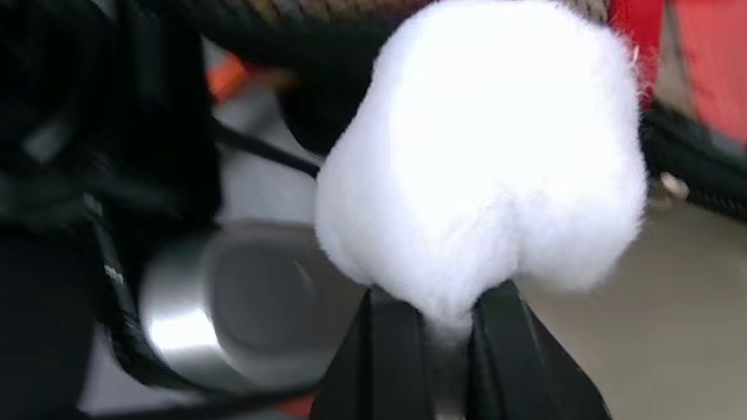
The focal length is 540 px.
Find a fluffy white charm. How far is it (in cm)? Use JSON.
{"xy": [486, 142], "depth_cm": 7.6}
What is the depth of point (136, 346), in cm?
25.7
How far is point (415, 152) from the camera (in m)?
0.074
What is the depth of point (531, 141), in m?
0.077
